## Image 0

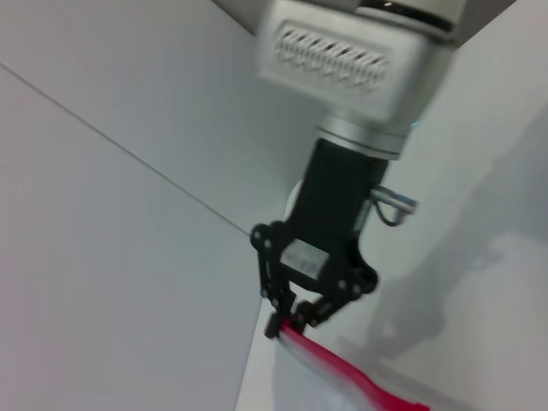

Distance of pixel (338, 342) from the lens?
537 millimetres
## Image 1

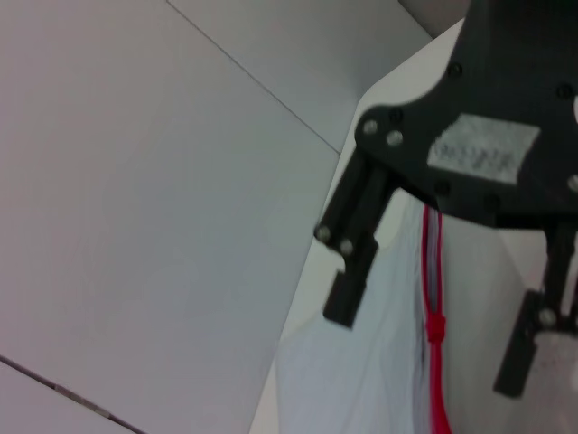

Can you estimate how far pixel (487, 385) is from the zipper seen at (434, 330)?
47 millimetres
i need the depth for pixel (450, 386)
366 millimetres
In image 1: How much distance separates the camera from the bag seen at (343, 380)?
472 millimetres
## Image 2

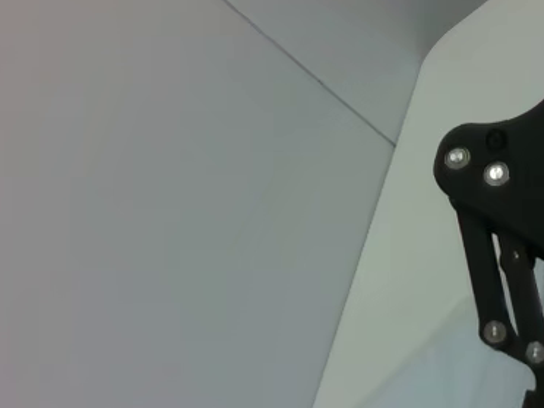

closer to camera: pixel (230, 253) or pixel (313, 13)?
pixel (230, 253)
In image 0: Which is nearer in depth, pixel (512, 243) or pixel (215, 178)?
pixel (512, 243)
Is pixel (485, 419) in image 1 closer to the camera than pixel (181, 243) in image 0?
yep
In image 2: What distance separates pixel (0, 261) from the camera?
514 millimetres
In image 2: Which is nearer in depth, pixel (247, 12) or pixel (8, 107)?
pixel (8, 107)
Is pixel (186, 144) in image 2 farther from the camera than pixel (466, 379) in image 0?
yep
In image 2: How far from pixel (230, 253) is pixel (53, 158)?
136 millimetres
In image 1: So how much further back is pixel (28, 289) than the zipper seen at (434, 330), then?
89 millimetres
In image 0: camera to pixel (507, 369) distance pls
356 millimetres
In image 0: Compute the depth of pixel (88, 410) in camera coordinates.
552 millimetres
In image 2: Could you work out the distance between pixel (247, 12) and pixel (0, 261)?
268 millimetres
